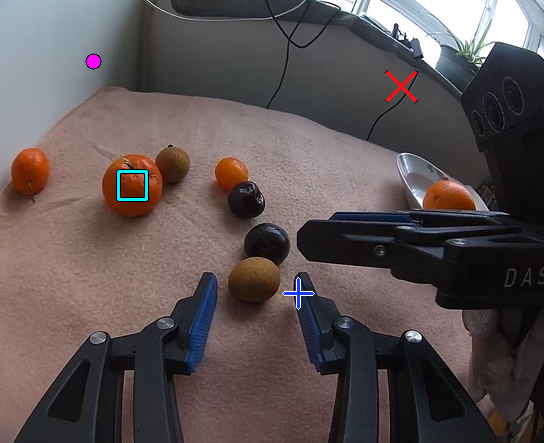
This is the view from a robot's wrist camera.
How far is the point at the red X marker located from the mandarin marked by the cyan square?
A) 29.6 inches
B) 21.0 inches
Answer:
B)
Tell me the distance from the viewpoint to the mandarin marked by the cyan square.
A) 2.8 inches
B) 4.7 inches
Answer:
B)
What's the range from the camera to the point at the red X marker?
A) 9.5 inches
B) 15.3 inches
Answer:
B)
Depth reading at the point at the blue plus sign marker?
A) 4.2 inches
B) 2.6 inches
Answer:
A)
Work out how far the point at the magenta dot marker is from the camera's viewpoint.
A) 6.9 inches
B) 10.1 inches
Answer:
A)
